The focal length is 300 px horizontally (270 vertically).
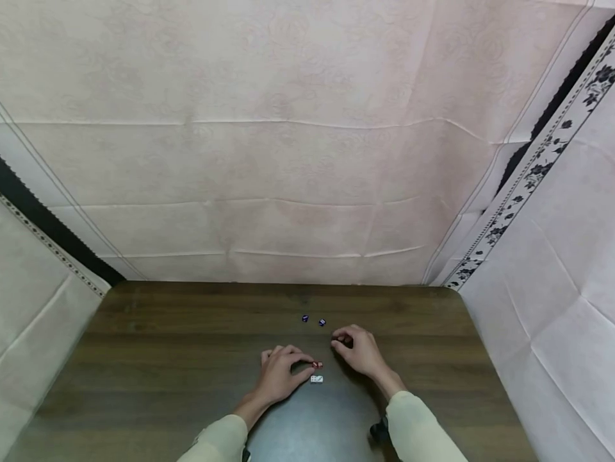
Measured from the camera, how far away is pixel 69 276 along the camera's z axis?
2.410 feet

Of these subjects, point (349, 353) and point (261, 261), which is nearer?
point (349, 353)

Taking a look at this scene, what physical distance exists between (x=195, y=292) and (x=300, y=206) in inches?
17.58

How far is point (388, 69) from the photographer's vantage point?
0.421m

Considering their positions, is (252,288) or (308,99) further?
(252,288)

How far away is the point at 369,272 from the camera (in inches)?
32.70

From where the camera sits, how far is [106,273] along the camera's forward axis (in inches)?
32.70

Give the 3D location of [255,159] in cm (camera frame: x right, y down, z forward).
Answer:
(-9.4, -14.3, 54.9)

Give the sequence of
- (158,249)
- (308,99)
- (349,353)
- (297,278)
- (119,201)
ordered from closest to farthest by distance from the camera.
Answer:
(308,99)
(119,201)
(349,353)
(158,249)
(297,278)

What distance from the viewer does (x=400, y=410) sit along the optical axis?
0.532 metres

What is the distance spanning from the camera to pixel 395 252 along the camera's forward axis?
78.6 cm

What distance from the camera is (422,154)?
0.584 metres

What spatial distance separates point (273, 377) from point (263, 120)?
0.544 meters

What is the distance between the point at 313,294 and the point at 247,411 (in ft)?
1.268

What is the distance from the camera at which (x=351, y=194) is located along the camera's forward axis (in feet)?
1.957

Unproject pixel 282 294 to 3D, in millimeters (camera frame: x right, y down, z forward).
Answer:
(-73, 202, 875)

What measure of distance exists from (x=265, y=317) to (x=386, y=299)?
34.3 cm

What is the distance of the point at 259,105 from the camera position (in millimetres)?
477

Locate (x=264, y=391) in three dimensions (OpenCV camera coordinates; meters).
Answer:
(-0.085, 0.349, 0.597)

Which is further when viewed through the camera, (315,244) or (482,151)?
(315,244)

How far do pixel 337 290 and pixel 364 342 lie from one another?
0.804ft

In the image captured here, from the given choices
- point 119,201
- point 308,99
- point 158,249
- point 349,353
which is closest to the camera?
point 308,99

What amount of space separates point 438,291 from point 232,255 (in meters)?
0.609
